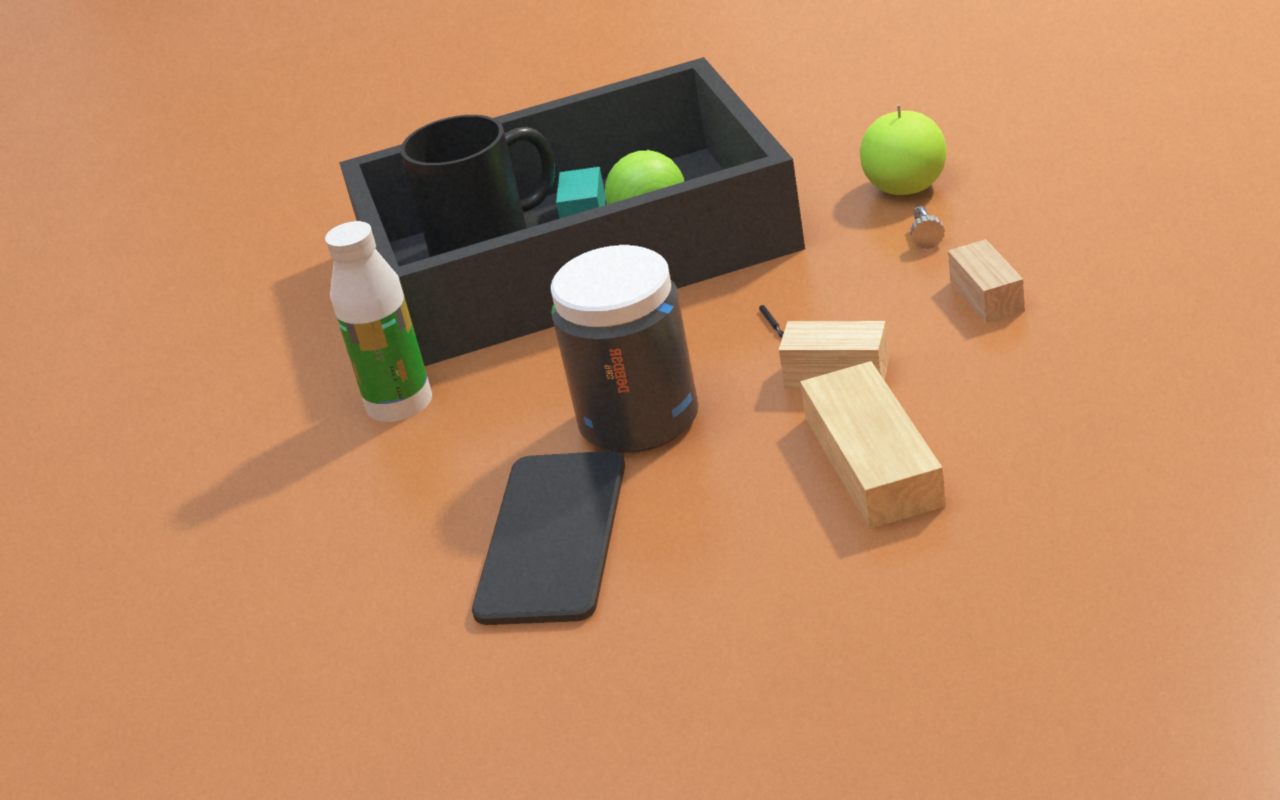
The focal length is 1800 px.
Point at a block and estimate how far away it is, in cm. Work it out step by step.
Position in the image: (873, 445)
Edges: (833, 466), (911, 421)
Apparent size = √((911 - 833)² + (466 - 421)²) = 90 px
Real size ≈ 5.3 cm
Depth = focal length · real size / apparent size = 1800 · 5.3 / 90 = 106.0 cm
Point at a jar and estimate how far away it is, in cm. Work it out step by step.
Position in the image: (624, 348)
Edges: (603, 248), (644, 450)
Apparent size = √((644 - 603)² + (450 - 248)²) = 206 px
Real size ≈ 12.9 cm
Depth = focal length · real size / apparent size = 1800 · 12.9 / 206 = 112.7 cm
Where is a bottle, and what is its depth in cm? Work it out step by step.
Position in the image: (376, 326)
Edges: (345, 224), (404, 418)
Apparent size = √((404 - 345)² + (418 - 224)²) = 203 px
Real size ≈ 14.0 cm
Depth = focal length · real size / apparent size = 1800 · 14.0 / 203 = 124.1 cm
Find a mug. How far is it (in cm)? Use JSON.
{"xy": [470, 183], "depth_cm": 130.6}
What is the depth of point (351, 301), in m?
1.17
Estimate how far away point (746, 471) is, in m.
1.11
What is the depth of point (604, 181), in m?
1.44
